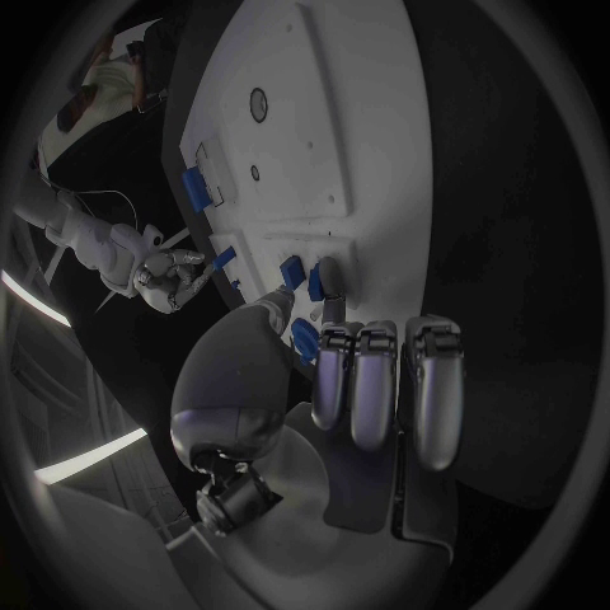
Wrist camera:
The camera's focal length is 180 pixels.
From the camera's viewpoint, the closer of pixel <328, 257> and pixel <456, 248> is pixel <456, 248>.
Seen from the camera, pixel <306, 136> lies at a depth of 9 centimetres.
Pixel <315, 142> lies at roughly 9 centimetres from the camera.
